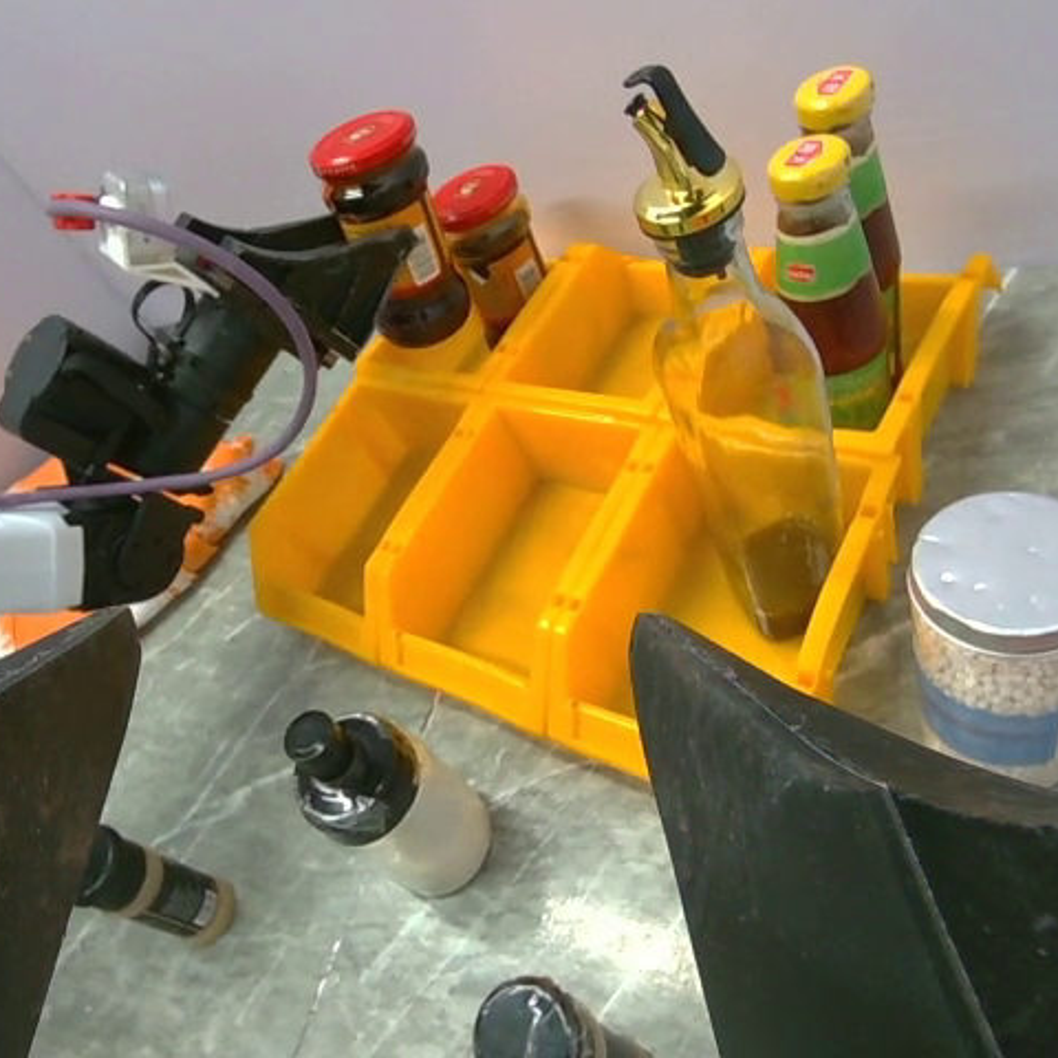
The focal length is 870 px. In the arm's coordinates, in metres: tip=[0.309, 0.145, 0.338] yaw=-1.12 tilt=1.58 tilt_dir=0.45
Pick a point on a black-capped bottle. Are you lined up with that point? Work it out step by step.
Black-capped bottle: at (380, 794)
Spot straight below the gripper: (749, 1011)
Gap right in the picture ≈ -0.124 m
Gap up in the picture ≈ 0.078 m
Picture right, in the arm's axes = (cos(yaw), sin(yaw)) = (cos(-1.12), sin(-1.12)) = (0.436, -0.900)
Picture up, in the arm's axes = (-sin(yaw), cos(yaw)) = (0.900, 0.436)
Move = gap right × picture right + gap up × picture up = -0.124 × (0.436, -0.900) + 0.078 × (0.900, 0.436) = (0.016, 0.146) m
New position = tip + move = (0.309, 0.145) + (0.016, 0.146) = (0.325, 0.291) m
Distance to move = √(0.016² + 0.146²) = 0.147 m
Lined up (within 0.02 m)? 0.147 ≥ 0.02, so no
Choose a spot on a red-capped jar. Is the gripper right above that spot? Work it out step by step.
Red-capped jar: at (371, 164)
Spot straight below the gripper: (749, 1011)
Gap right in the picture ≈ -0.071 m
Gap up in the picture ≈ 0.386 m
Picture right, in the arm's axes = (cos(yaw), sin(yaw)) = (cos(-1.12), sin(-1.12)) = (0.436, -0.900)
Picture up, in the arm's axes = (-sin(yaw), cos(yaw)) = (0.900, 0.436)
Move = gap right × picture right + gap up × picture up = -0.071 × (0.436, -0.900) + 0.386 × (0.900, 0.436) = (0.316, 0.232) m
New position = tip + move = (0.309, 0.145) + (0.316, 0.232) = (0.625, 0.377) m
Distance to move = √(0.316² + 0.232²) = 0.392 m
Lined up (within 0.02 m)? 0.392 ≥ 0.02, so no
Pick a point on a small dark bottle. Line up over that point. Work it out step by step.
Small dark bottle: at (135, 882)
Spot straight below the gripper: (749, 1011)
Gap right in the picture ≈ -0.280 m
Gap up in the picture ≈ 0.066 m
Picture right, in the arm's axes = (cos(yaw), sin(yaw)) = (cos(-1.12), sin(-1.12)) = (0.436, -0.900)
Picture up, in the arm's axes = (-sin(yaw), cos(yaw)) = (0.900, 0.436)
Move = gap right × picture right + gap up × picture up = -0.280 × (0.436, -0.900) + 0.066 × (0.900, 0.436) = (-0.063, 0.281) m
New position = tip + move = (0.309, 0.145) + (-0.063, 0.281) = (0.246, 0.426) m
Distance to move = √((-0.063)² + 0.281²) = 0.288 m
Lined up before the move (within 0.02 m)? 0.288 ≥ 0.02, so no
